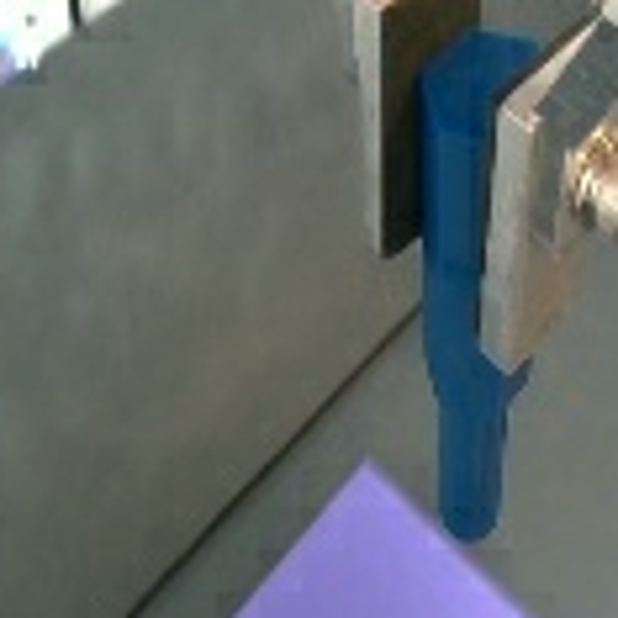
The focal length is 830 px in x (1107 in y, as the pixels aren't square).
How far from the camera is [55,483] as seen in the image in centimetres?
43.9

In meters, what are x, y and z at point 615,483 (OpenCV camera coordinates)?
(0.181, 0.077, 0.467)

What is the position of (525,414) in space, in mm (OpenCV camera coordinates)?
(135, 49, 501)

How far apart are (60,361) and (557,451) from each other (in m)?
0.283

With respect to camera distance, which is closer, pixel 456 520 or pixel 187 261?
pixel 456 520

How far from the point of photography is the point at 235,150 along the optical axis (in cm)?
49.7

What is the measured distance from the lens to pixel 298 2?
0.523 meters

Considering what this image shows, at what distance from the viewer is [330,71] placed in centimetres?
53.0

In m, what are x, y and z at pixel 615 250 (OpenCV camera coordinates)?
(0.216, -0.031, 0.567)

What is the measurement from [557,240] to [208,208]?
1.250ft

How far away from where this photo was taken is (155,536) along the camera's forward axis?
460 mm

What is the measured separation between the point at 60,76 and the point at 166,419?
0.144 meters

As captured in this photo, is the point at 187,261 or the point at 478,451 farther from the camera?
the point at 187,261

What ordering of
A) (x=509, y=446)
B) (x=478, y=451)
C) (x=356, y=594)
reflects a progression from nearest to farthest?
(x=478, y=451) < (x=356, y=594) < (x=509, y=446)

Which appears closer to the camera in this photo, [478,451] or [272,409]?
[478,451]

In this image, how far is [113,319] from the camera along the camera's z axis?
459mm

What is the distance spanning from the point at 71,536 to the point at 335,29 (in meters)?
0.276

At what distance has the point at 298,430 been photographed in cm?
50.4

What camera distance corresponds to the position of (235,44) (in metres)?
0.502

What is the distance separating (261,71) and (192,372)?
0.461 ft

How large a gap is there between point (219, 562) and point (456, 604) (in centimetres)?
15.0

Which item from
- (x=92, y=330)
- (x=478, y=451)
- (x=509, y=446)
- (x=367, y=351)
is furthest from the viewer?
(x=367, y=351)

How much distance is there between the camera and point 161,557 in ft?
1.511
